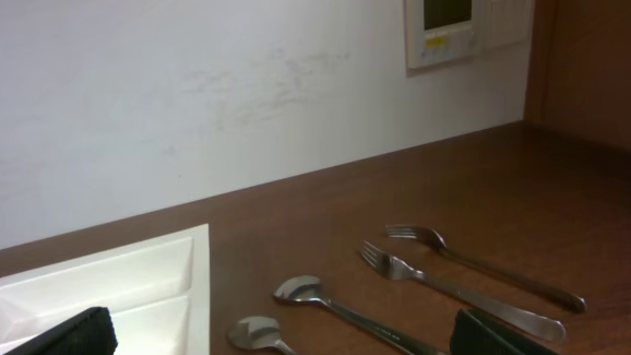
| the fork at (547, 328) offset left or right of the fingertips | Right: 21.0 centimetres |
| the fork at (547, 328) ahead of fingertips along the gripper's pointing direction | 13.7 centimetres |
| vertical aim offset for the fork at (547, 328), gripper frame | Down: 13.8 centimetres |
